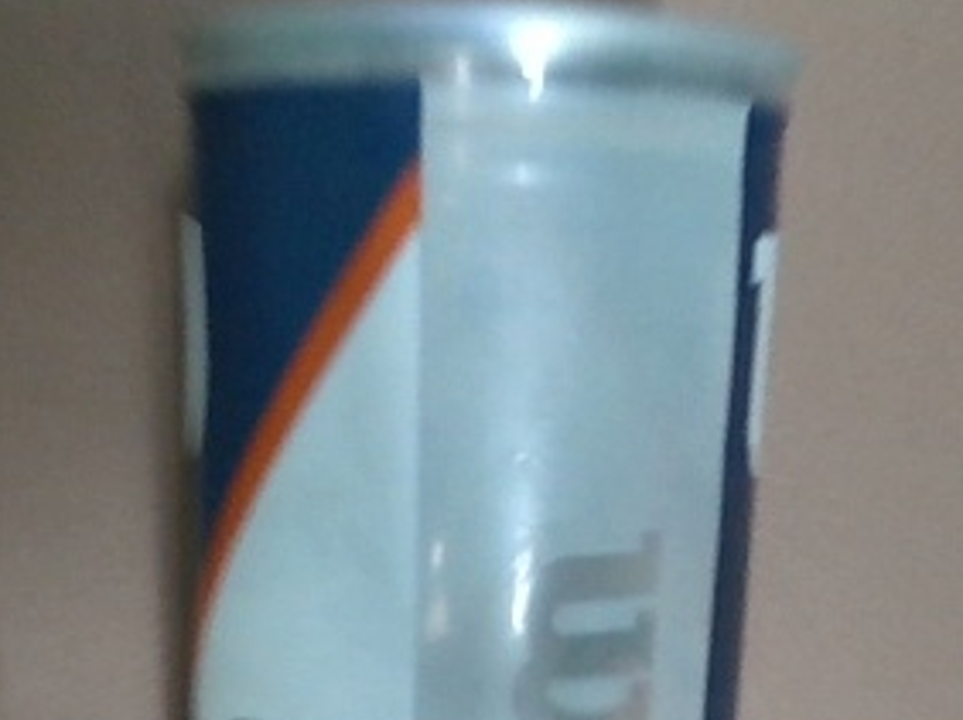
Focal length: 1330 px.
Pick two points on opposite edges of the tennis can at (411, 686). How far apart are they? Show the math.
Physical span ≈ 6.7 cm
Edges: (193, 678), (736, 698)
Span in pixels = √((736 − 193)² + (698 − 678)²) = 543 px
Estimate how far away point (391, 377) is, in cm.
13.8
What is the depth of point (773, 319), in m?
0.22
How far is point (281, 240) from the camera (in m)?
0.14
